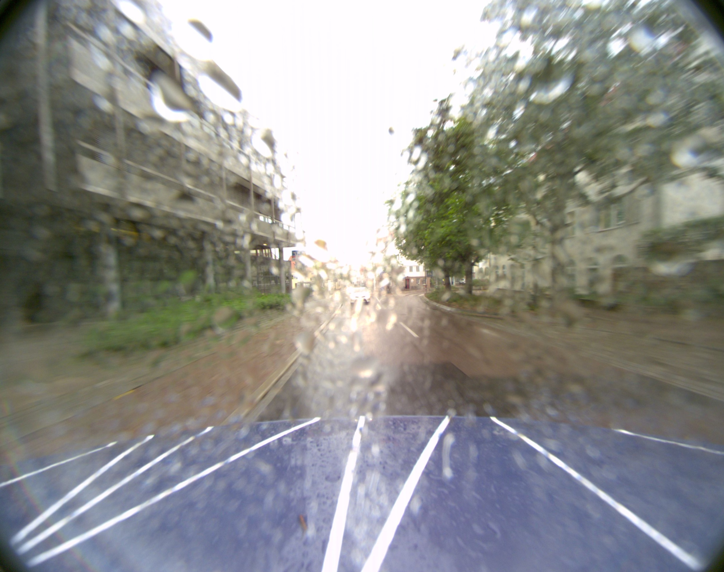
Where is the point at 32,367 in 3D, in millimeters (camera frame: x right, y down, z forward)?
(-6258, 1483, 4811)

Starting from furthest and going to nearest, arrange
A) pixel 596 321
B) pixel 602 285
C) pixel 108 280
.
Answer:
pixel 602 285 > pixel 108 280 > pixel 596 321

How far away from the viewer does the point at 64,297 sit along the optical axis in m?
10.2

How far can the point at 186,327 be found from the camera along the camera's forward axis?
19.7ft

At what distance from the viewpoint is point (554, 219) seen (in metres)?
8.69

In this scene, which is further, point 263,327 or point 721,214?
point 721,214

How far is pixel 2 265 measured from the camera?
30.7ft

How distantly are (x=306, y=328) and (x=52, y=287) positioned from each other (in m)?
9.90

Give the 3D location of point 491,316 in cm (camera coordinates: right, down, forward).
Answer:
(552, 119, 1097)

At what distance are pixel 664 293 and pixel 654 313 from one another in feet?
6.26

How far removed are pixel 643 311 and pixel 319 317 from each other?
13.3 metres

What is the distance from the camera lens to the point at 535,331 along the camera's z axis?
8028 mm

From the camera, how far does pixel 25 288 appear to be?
9743 mm

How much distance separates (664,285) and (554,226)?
5.69 m

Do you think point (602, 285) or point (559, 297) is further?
point (602, 285)

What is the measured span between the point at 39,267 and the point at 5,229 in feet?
6.40

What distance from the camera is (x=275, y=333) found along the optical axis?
9.03m

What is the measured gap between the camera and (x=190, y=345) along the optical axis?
6202mm

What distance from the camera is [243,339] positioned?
308 inches

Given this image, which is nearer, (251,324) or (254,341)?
(254,341)

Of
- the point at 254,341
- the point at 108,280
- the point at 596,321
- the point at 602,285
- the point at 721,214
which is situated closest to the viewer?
the point at 254,341

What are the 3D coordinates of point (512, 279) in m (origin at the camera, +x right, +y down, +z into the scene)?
(14.38, -0.90, 24.58)

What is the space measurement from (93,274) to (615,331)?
19.4 meters
